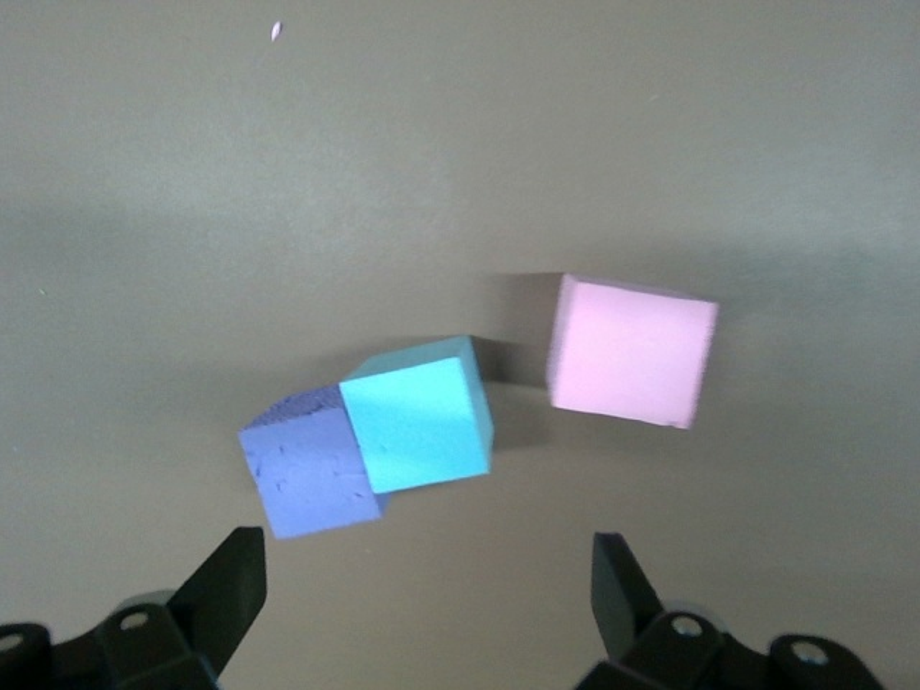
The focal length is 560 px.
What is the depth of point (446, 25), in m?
0.28
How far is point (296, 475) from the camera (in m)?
0.28
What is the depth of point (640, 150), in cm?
29.1
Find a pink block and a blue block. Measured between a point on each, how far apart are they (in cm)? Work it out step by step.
Pink block: pixel (630, 345), depth ~ 25.3 cm
Blue block: pixel (302, 452), depth ~ 27.8 cm
Offset in the image plane ~ 16.5 cm
Depth offset = 27.8 - 25.3 = 2.5 cm
Distance = sqrt(offset in the image plane**2 + depth offset**2) = sqrt(16.5**2 + 2.5**2) = 16.7 cm
